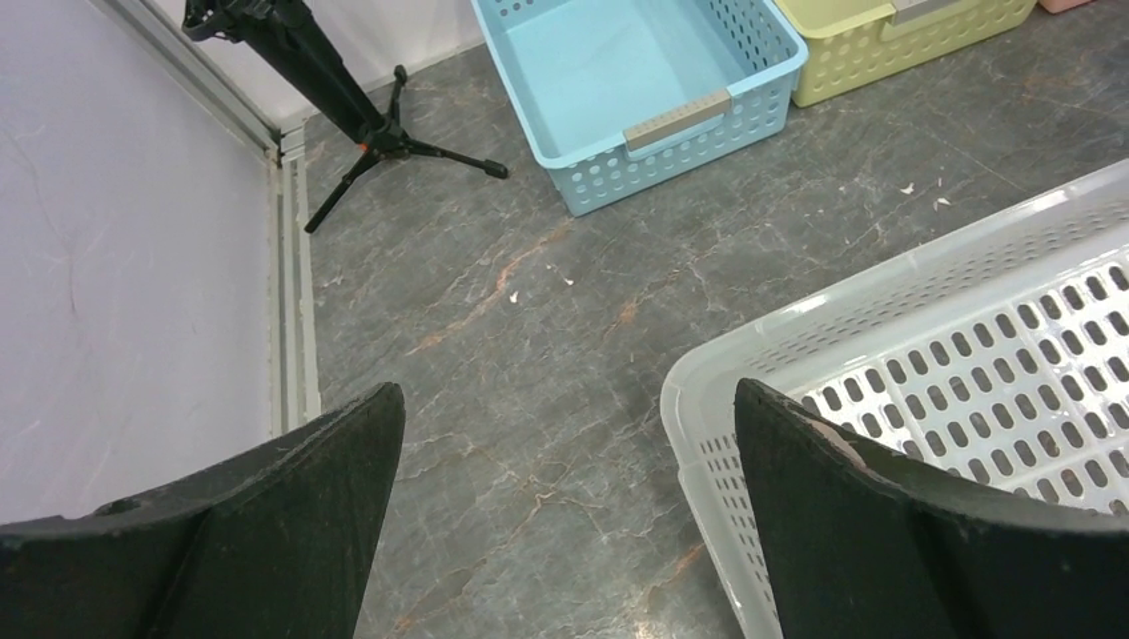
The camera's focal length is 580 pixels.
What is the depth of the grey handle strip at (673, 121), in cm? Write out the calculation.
Real span ≈ 7.9 cm
Edges: (628, 141), (732, 96)
Span in pixels = √((732 − 628)² + (141 − 96)²) = 113 px
Distance from the camera = focal length × real span / span in pixels = 580 × 7.9 / 113 = 40.5 cm
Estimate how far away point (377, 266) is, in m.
0.52
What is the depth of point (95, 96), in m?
0.46
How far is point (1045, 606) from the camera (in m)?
0.05
